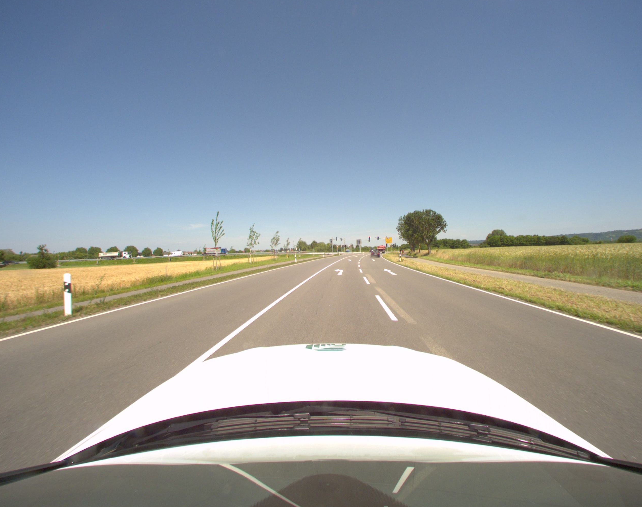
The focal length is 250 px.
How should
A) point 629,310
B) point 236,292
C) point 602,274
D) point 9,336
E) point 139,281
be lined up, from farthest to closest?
point 139,281 > point 602,274 > point 236,292 > point 629,310 > point 9,336

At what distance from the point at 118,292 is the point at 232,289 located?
8314mm

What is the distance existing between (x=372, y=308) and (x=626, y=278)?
1326 centimetres

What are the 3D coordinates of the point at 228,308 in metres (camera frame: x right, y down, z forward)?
(-2.43, 1.44, 6.57)

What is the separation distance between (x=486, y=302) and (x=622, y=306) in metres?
2.96

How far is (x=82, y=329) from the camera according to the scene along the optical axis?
5.01 metres

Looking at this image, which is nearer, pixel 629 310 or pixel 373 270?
pixel 629 310

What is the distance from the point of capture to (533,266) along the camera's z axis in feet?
55.4

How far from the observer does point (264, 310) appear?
6464 mm

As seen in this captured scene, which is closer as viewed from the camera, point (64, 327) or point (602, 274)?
point (64, 327)

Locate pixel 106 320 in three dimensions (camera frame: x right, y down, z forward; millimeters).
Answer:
(-4861, 1489, 5673)

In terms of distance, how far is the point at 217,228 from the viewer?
89.5ft

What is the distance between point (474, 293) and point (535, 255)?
1243 centimetres

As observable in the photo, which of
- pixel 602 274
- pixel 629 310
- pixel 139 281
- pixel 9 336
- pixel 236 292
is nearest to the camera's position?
pixel 9 336

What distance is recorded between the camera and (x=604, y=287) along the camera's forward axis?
9869 millimetres

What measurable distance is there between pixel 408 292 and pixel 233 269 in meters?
22.3

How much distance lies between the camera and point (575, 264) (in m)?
13.7

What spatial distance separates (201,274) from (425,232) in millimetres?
41000

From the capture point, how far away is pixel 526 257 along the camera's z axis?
17.8 metres

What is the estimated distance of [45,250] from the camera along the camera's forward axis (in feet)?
209

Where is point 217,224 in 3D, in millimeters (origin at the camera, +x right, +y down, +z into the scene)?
(-11087, -3060, 26605)

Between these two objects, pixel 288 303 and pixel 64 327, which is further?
pixel 288 303

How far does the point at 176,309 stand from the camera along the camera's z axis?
6.62 metres
